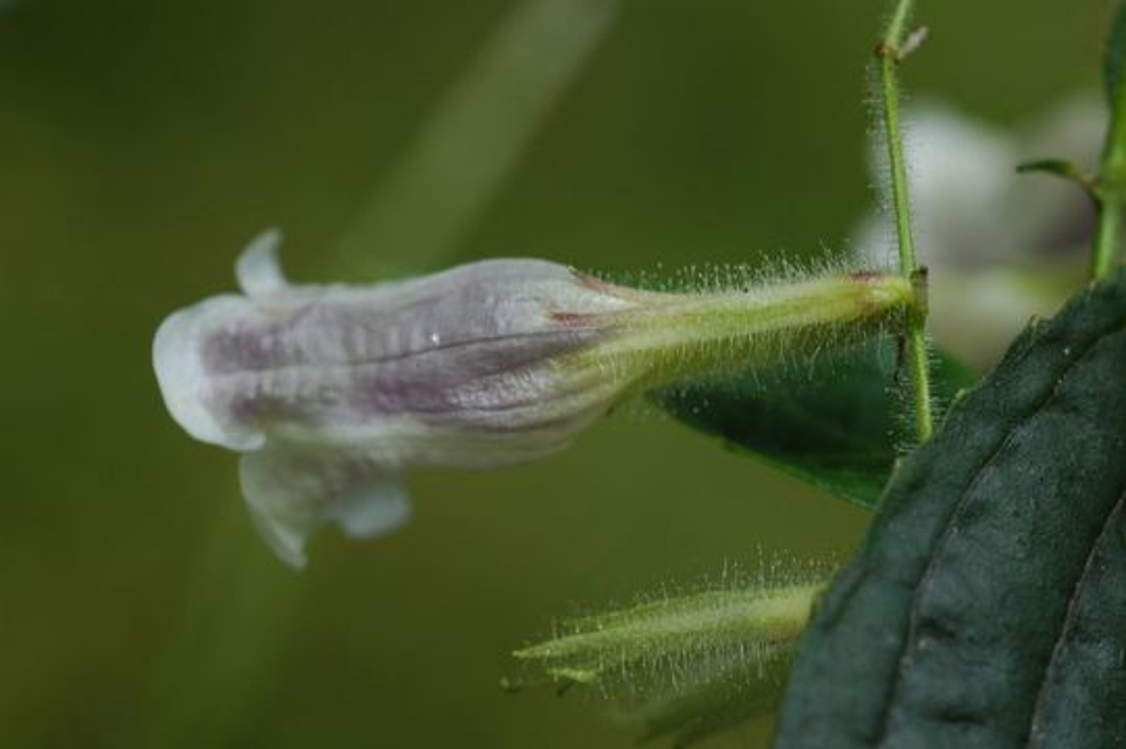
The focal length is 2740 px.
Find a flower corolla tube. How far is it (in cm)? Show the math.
Pixel: (448, 371)
Edges: (173, 415), (910, 296)
Size in pixels = sqrt((910 - 173)^2 + (415 - 296)^2) = 747 px
Actual size: about 3.1 cm
Distance from the camera = focal length * actual size / size in pixels = 2740 * 3.1 / 747 = 11.4 cm
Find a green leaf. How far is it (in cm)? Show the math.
Pixel: (816, 417)
Edges: (658, 404), (975, 379)
Size in pixels = sqrt((975 - 658)^2 + (404 - 379)^2) = 318 px
Actual size: about 1.4 cm
Distance from the camera = focal length * actual size / size in pixels = 2740 * 1.4 / 318 = 12.1 cm
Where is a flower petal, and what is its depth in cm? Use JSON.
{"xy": [319, 496], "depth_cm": 11.8}
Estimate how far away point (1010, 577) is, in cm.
9.8
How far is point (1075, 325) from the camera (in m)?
0.102
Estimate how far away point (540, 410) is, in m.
0.114
